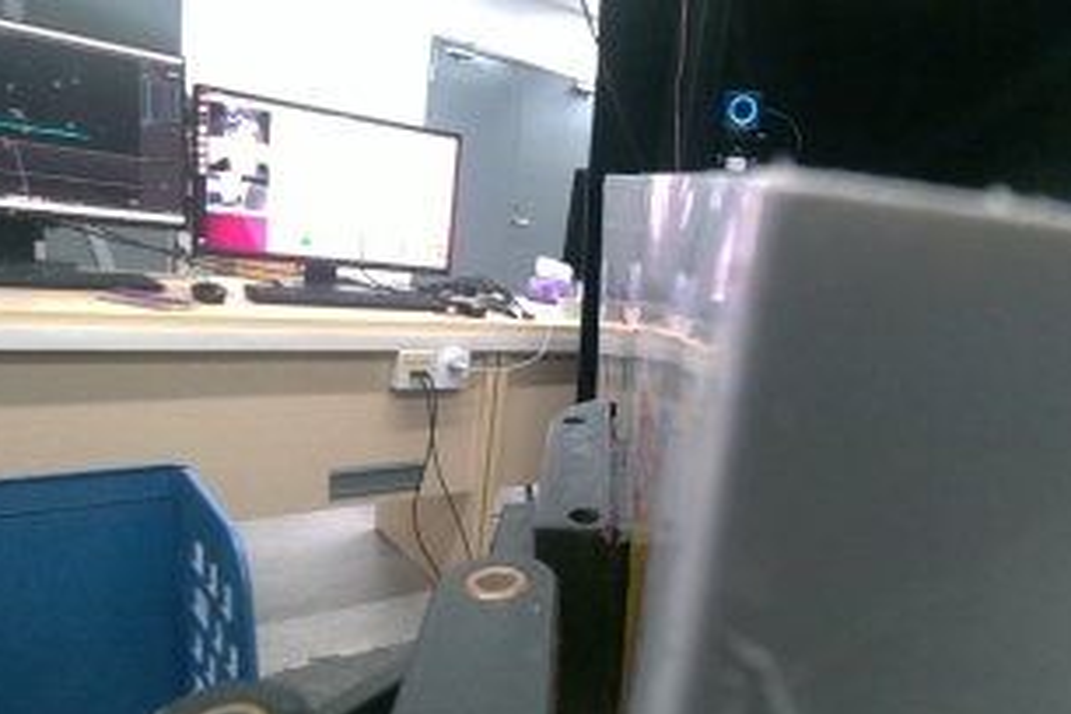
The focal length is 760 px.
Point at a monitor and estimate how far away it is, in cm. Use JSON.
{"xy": [323, 183], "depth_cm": 178.6}
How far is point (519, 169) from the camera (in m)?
5.510
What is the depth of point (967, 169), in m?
1.242
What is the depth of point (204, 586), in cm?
27.0
